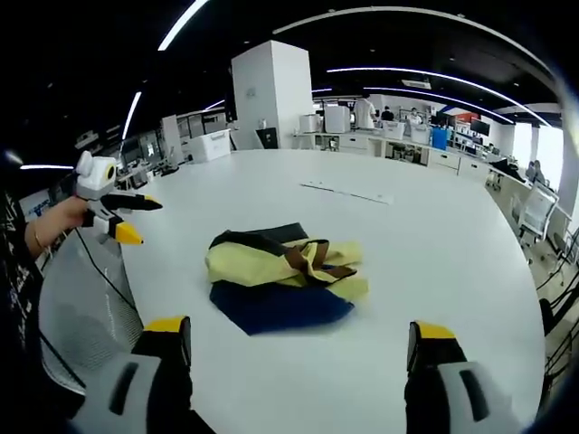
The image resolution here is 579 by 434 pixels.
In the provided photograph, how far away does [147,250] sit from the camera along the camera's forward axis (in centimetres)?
37.4

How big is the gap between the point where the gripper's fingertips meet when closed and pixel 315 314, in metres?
0.091

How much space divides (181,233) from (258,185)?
1.073ft

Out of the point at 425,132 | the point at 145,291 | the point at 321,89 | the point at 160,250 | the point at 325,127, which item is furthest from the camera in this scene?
the point at 321,89

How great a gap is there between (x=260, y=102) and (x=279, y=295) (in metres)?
3.173

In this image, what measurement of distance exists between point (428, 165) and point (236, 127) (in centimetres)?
313.2

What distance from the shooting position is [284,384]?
5.99 inches

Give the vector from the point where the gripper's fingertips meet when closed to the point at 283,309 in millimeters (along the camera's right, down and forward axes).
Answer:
(-28, 38, 89)

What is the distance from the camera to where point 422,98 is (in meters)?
4.049

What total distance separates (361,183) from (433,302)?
1.542 feet

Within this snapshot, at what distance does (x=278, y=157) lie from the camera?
3.493ft

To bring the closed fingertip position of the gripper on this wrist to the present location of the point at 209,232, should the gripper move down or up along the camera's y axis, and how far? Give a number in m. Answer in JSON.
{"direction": "up", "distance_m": 0.054}

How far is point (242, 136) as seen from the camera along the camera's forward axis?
6.197 feet

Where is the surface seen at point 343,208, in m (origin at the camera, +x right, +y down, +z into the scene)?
(0.115, -0.060, 0.463)

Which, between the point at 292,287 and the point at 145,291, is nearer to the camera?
the point at 292,287

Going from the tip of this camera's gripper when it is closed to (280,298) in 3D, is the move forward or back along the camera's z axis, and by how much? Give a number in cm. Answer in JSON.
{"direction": "forward", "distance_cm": 9.7}

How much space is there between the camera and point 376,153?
242.0cm

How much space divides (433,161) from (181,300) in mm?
2374

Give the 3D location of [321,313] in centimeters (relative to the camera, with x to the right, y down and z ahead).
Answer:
(2.9, 9.5, 20.8)

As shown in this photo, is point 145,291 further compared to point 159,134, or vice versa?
point 159,134

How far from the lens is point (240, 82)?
244.5 centimetres

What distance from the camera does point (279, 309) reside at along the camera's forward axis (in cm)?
21.8

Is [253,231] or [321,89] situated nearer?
[253,231]

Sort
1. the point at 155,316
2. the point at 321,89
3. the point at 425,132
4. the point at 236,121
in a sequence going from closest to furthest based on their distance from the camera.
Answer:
the point at 155,316 → the point at 425,132 → the point at 236,121 → the point at 321,89

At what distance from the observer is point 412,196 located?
0.504 m

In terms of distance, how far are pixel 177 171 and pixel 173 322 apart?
155.8cm

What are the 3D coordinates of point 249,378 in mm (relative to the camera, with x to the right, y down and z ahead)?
(-52, 159, 158)
